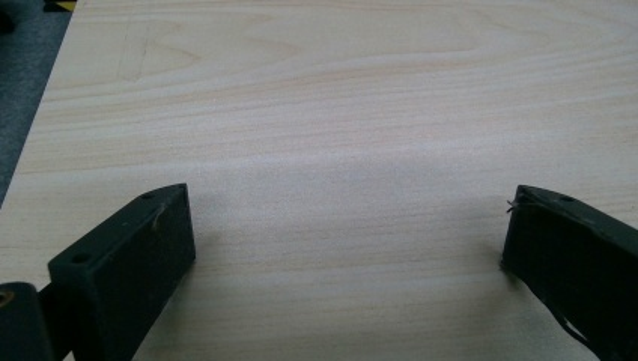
Question: What is the distance between the camera and the surface at [68, 227]?
Answer: Maybe 112 mm.

Question: What is the true 3D distance from the surface at [476, 118] to the surface at [378, 227]?
Answer: Around 58 mm.

Question: How far away does the surface at [465, 247] sit from the point where this was shot?
Answer: 106 mm.

Question: How much depth separates the surface at [476, 118] from the surface at [94, 38]?
Answer: The surface at [94, 38] sits 25 mm further back.

Question: Judge whether the surface at [378, 227] lies more than 210 mm away from the camera.
Answer: No.

